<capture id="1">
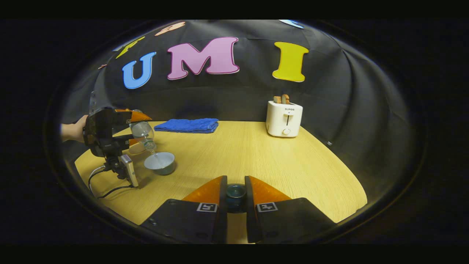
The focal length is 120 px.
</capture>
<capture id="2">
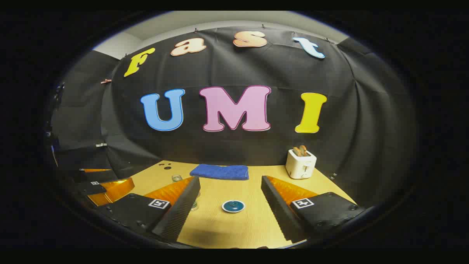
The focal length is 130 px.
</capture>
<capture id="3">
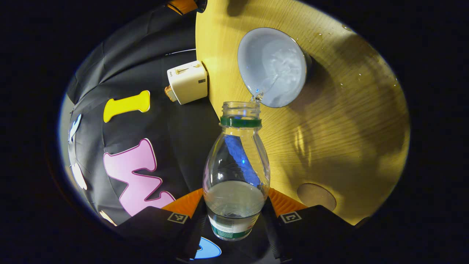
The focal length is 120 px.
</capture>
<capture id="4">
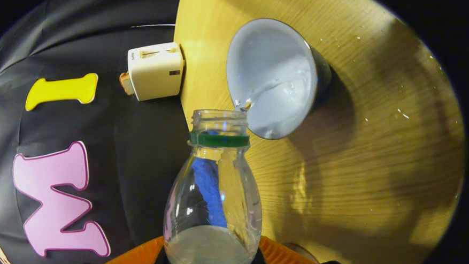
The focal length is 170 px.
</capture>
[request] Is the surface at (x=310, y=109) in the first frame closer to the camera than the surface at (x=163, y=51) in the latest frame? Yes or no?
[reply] No.
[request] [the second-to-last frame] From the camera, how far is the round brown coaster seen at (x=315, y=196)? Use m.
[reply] About 0.162 metres.
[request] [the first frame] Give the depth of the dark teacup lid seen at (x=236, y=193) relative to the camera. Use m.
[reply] About 0.108 metres.
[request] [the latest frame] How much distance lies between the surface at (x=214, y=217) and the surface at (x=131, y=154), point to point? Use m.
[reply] About 0.444 metres.
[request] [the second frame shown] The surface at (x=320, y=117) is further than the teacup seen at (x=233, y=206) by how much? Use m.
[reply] About 0.247 metres.
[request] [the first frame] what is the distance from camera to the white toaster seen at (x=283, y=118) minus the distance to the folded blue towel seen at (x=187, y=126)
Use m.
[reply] About -0.140 metres.
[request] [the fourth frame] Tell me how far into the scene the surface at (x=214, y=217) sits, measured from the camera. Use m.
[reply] About 0.073 metres.
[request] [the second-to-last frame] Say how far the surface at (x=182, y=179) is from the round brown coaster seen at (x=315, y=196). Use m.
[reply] About 0.432 metres.
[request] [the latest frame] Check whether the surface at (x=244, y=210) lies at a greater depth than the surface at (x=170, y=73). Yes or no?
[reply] No.
